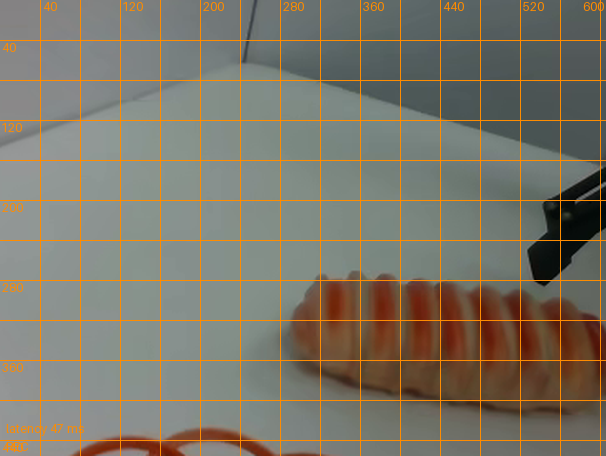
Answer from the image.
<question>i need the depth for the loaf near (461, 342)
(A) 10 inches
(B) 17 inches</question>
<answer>(B)</answer>
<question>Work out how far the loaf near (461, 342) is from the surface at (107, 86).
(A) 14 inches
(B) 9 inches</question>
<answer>(A)</answer>
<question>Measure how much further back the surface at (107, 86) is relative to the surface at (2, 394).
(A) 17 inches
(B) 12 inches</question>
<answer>(B)</answer>
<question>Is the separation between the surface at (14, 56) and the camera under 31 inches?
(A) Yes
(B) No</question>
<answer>(A)</answer>
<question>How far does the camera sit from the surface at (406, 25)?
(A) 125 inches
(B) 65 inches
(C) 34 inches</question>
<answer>(C)</answer>
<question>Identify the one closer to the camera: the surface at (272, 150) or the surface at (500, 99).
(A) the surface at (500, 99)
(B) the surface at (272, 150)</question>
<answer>(B)</answer>
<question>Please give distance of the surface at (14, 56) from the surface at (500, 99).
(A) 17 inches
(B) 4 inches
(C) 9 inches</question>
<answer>(A)</answer>
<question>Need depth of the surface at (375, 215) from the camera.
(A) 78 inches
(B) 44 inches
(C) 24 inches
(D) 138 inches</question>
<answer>(C)</answer>
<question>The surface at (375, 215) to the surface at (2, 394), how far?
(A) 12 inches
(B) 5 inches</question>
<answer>(A)</answer>
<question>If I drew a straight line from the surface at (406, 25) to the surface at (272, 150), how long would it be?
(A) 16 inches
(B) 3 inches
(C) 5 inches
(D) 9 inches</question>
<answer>(D)</answer>
